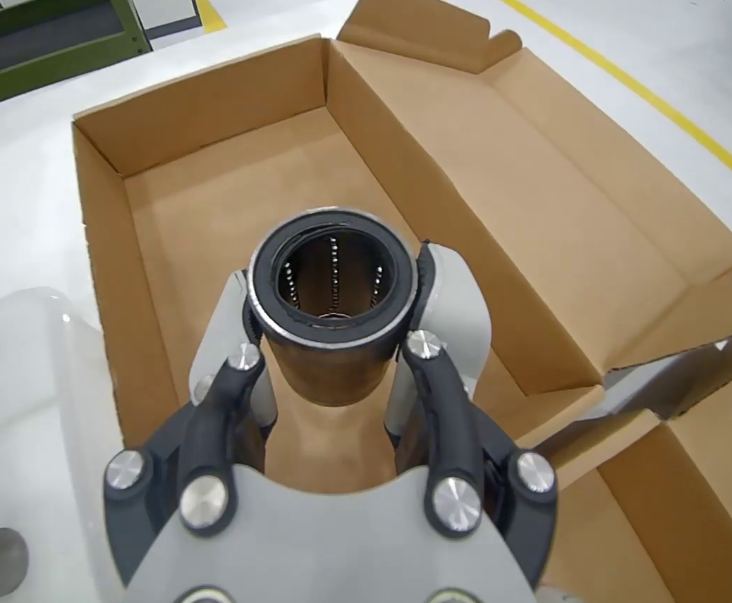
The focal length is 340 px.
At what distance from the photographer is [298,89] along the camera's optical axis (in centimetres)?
28.7

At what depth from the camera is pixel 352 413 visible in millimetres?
217

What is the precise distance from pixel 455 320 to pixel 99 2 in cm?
119.6

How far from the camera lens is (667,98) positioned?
1.38m

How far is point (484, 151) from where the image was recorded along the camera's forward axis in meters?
0.24

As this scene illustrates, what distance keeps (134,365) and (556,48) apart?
201.8cm

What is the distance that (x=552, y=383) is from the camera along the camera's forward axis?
0.20 m

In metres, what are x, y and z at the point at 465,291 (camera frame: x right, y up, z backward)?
(0.029, 0.003, -0.103)

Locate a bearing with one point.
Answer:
(333, 296)

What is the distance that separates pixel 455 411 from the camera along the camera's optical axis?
0.08 m

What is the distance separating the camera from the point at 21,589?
0.571 feet

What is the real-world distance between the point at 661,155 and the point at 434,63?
54.93 inches

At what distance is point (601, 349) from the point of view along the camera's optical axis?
17.0 cm

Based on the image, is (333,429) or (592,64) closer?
(333,429)

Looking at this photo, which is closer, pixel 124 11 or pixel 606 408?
pixel 606 408

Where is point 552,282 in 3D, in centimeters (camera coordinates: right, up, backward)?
(9.9, 1.0, -18.5)

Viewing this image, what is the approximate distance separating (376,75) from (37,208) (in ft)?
1.05

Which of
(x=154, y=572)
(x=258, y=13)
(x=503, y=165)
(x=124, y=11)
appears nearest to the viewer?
(x=154, y=572)
